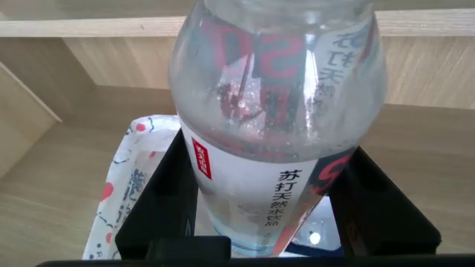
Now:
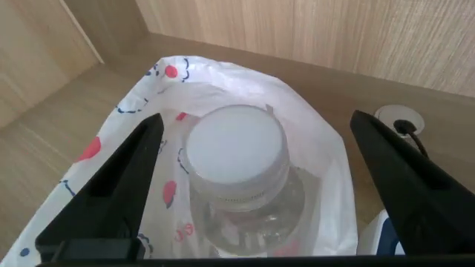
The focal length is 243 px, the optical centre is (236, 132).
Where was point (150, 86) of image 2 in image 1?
[130, 141]
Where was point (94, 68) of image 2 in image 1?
[53, 128]
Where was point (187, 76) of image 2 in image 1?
[152, 128]
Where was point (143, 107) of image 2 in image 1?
[129, 156]
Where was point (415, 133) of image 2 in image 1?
hidden
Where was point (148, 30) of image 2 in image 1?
[94, 84]
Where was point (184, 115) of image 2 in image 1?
[154, 153]
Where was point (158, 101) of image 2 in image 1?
[136, 148]
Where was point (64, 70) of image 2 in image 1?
[28, 137]
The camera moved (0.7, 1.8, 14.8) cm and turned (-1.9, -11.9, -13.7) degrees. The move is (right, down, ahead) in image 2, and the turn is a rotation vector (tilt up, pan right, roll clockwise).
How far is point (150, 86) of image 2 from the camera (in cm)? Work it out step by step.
Same point in image 1: (130, 141)
Lens distortion: small
Corrected for the turn = (130, 141) rotated by (1.9, 11.9, 13.7) degrees = (187, 115)
Parallax in x = 187 - 150 = 37 px
Pixels from centre = 187 - 236 = -49 px
Depth = (focal length * move right - pixels from centre * move ahead) / parallax = (243 * 0.7 - (-49) * 14.8) / 37 = (170.1 - (-725.2)) / 37 = 895.3 / 37 = 24.2 cm
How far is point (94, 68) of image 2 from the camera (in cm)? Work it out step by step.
Same point in image 1: (53, 128)
Lens distortion: small
Corrected for the turn = (53, 128) rotated by (1.9, 11.9, 13.7) degrees = (127, 88)
Parallax in x = 127 - 94 = 33 px
Pixels from centre = 127 - 236 = -109 px
Depth = (focal length * move right - pixels from centre * move ahead) / parallax = (243 * 0.7 - (-109) * 14.8) / 33 = (170.1 - (-1613.2)) / 33 = 1783.3 / 33 = 54.0 cm
